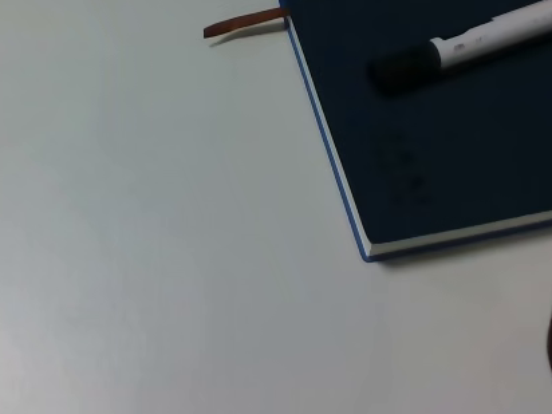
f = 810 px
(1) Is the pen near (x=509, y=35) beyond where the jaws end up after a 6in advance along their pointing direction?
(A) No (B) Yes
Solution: (B) Yes
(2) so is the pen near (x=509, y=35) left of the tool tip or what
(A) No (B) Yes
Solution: (A) No
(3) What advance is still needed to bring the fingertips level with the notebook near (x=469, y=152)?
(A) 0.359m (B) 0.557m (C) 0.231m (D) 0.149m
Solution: (C) 0.231m
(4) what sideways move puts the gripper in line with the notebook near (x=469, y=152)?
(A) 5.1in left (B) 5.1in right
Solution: (B) 5.1in right
